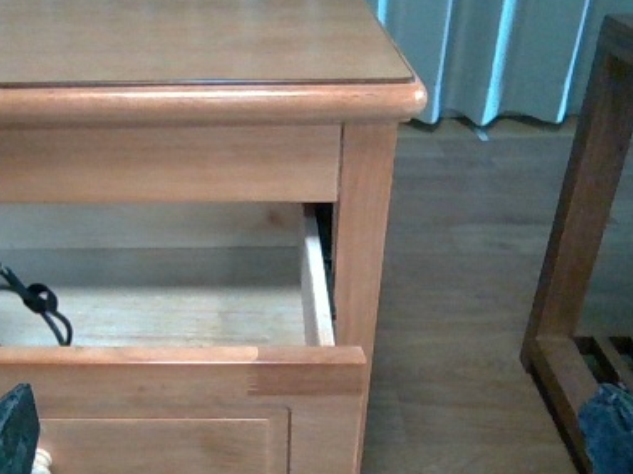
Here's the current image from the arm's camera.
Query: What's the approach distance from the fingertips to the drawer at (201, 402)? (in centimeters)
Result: 19 centimeters.
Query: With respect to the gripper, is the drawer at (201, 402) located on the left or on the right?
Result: Left.
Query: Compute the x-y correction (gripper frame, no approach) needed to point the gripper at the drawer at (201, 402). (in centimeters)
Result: Left by 3 centimeters; down by 18 centimeters.
